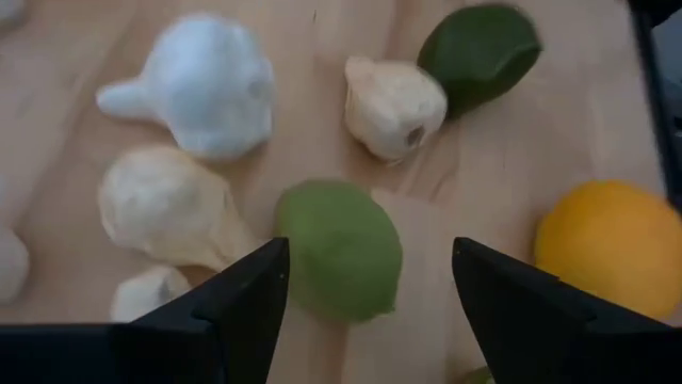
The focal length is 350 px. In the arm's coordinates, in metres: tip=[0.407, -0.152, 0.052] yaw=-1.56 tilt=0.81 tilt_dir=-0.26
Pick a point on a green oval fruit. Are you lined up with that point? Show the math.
Green oval fruit: at (339, 249)
Going straight down, the gripper lands at: (360, 265)
Offset right in the image ~ -0.008 m
Offset up in the image ~ 0.006 m
Image right, in the arm's axes = (cos(yaw), sin(yaw)) = (cos(-1.56), sin(-1.56)) = (0.011, -1.000)
Image up, in the arm's axes = (-sin(yaw), cos(yaw)) = (1.000, 0.011)
Move = offset right * image right + offset up * image up = -0.008 * (0.011, -1.000) + 0.006 * (1.000, 0.011) = (0.006, 0.008) m
New position = tip + move = (0.407, -0.152) + (0.006, 0.008) = (0.413, -0.144) m
Length of the move = sqrt(0.006**2 + 0.008**2) = 0.010 m
Lined up (within 0.02 m)? 0.010 < 0.02, so yes
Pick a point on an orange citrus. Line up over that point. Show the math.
Orange citrus: at (613, 245)
Going straight down, the gripper lands at: (360, 265)
Offset right in the image ~ 0.105 m
Offset up in the image ~ 0.011 m
Image right, in the arm's axes = (cos(yaw), sin(yaw)) = (cos(-1.56), sin(-1.56)) = (0.011, -1.000)
Image up, in the arm's axes = (-sin(yaw), cos(yaw)) = (1.000, 0.011)
Move = offset right * image right + offset up * image up = 0.105 * (0.011, -1.000) + 0.011 * (1.000, 0.011) = (0.012, -0.105) m
New position = tip + move = (0.407, -0.152) + (0.012, -0.105) = (0.419, -0.257) m
Length of the move = sqrt(0.012**2 + (-0.105)**2) = 0.106 m
Lined up before the move (within 0.02 m)? 0.106 >= 0.02, so no
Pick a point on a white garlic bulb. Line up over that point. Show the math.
White garlic bulb: at (208, 80)
Going straight down, the gripper lands at: (360, 265)
Offset right in the image ~ -0.059 m
Offset up in the image ~ 0.061 m
Image right, in the arm's axes = (cos(yaw), sin(yaw)) = (cos(-1.56), sin(-1.56)) = (0.011, -1.000)
Image up, in the arm's axes = (-sin(yaw), cos(yaw)) = (1.000, 0.011)
Move = offset right * image right + offset up * image up = -0.059 * (0.011, -1.000) + 0.061 * (1.000, 0.011) = (0.060, 0.060) m
New position = tip + move = (0.407, -0.152) + (0.060, 0.060) = (0.467, -0.092) m
Length of the move = sqrt(0.060**2 + 0.060**2) = 0.085 m
Lined up before the move (within 0.02 m)? 0.085 >= 0.02, so no
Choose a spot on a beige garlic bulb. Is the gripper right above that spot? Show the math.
Beige garlic bulb: at (171, 208)
Going straight down, the gripper lands at: (360, 265)
Offset right in the image ~ -0.071 m
Offset up in the image ~ 0.023 m
Image right, in the arm's axes = (cos(yaw), sin(yaw)) = (cos(-1.56), sin(-1.56)) = (0.011, -1.000)
Image up, in the arm's axes = (-sin(yaw), cos(yaw)) = (1.000, 0.011)
Move = offset right * image right + offset up * image up = -0.071 * (0.011, -1.000) + 0.023 * (1.000, 0.011) = (0.022, 0.071) m
New position = tip + move = (0.407, -0.152) + (0.022, 0.071) = (0.429, -0.081) m
Length of the move = sqrt(0.022**2 + 0.071**2) = 0.074 m
Lined up (within 0.02 m)? 0.074 >= 0.02, so no
